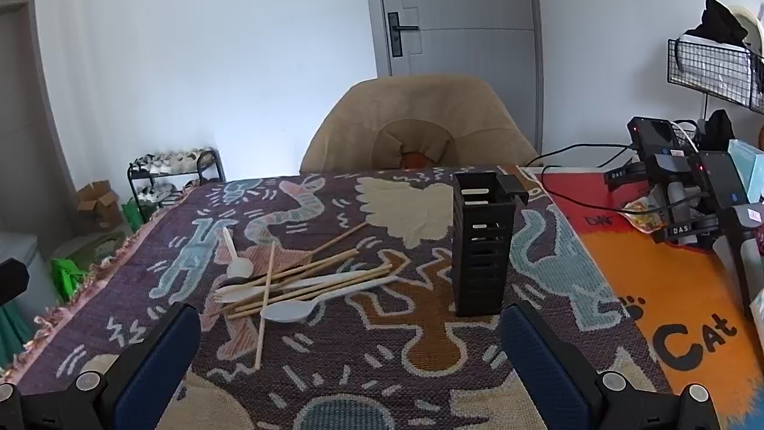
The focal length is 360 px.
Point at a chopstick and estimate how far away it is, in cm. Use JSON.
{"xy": [362, 275], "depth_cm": 40.4}
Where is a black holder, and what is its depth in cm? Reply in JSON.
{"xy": [475, 275], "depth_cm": 30.6}
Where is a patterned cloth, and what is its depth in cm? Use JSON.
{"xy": [384, 427], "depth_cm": 23.1}
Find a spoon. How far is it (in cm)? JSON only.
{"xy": [294, 310], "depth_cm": 35.7}
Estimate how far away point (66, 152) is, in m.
2.229
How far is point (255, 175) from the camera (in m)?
2.140
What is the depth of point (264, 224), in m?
0.554
